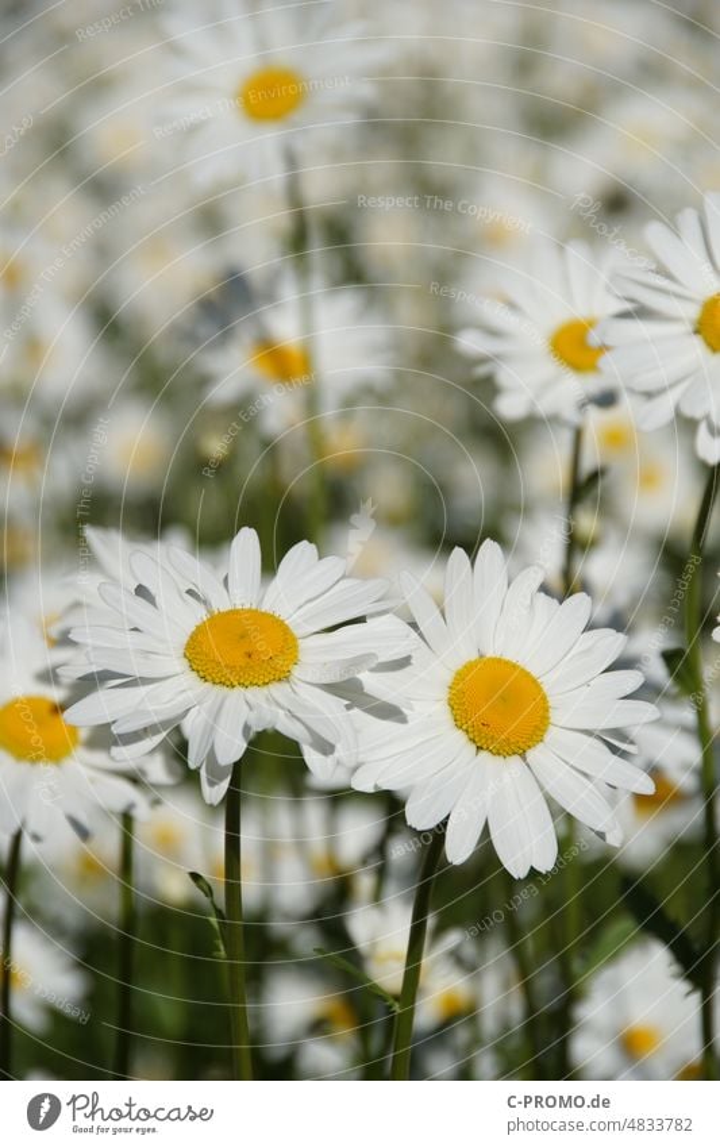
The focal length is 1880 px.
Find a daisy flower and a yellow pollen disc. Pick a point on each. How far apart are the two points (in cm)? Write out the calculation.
Daisy flower: pixel (233, 655), depth: about 31.5 cm
Yellow pollen disc: pixel (242, 649), depth: about 31.6 cm
Offset across the image: about 0.2 cm
Depth offset = 31.6 - 31.5 = 0.1 cm
Distance = sqrt(offset across the image^2 + depth offset^2) = sqrt(0.2^2 + 0.1^2) = 0.2 cm
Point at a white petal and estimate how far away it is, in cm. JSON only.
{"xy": [245, 569], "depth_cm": 33.3}
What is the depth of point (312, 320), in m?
0.459
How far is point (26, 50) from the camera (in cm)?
43.7
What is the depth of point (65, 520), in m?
0.489
